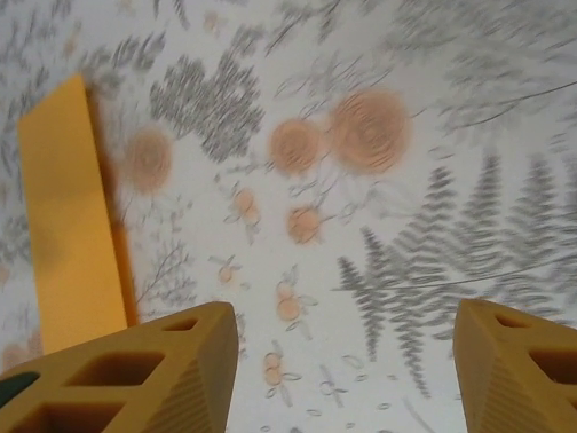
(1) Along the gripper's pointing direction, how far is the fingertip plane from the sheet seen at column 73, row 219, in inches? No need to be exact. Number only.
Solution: 7
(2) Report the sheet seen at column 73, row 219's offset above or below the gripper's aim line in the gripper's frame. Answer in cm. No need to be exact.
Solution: down by 10
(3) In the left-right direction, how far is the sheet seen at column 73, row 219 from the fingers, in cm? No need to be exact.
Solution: left by 18
